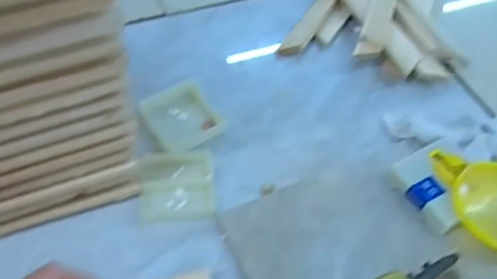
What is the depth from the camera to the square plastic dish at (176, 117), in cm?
53.7
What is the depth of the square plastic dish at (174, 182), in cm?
48.5
